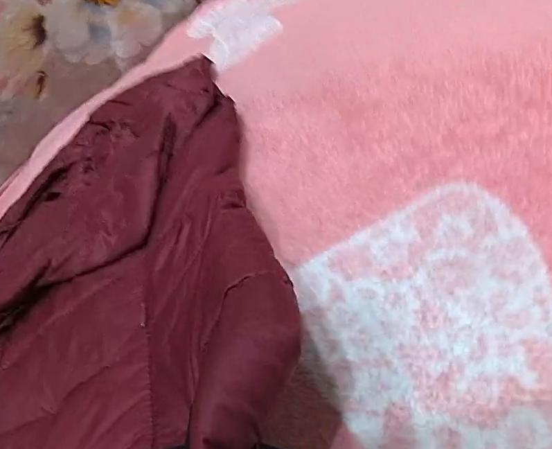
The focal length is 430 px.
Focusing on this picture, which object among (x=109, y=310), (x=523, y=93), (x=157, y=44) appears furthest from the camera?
(x=157, y=44)

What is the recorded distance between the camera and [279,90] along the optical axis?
0.341 metres

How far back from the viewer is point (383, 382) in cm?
13.6

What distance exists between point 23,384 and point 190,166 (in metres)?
0.182

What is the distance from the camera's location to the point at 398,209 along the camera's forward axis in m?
0.185

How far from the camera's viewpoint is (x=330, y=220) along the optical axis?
204mm

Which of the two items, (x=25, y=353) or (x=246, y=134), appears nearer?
(x=25, y=353)

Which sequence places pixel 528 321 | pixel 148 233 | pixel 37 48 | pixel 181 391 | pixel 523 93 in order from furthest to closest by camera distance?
pixel 37 48 → pixel 148 233 → pixel 523 93 → pixel 181 391 → pixel 528 321

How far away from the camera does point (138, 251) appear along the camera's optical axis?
259mm

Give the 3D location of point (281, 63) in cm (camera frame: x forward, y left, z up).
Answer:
(37.9, -0.8, 15.1)

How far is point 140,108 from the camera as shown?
41.9cm

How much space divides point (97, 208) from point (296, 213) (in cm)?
17.5

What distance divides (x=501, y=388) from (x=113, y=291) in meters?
0.213

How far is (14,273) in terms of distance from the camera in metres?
0.308

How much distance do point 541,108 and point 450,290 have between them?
0.115 m

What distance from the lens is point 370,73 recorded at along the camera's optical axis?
285 millimetres

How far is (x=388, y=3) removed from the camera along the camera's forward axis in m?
0.365

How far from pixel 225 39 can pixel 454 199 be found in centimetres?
44.5

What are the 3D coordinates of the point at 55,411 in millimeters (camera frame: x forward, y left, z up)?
(189, 117, -97)

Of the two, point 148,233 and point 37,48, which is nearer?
point 148,233

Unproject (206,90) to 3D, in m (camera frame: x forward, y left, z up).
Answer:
(0.368, 0.059, 0.122)

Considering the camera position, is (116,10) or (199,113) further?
(116,10)

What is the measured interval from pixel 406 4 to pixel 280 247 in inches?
11.11
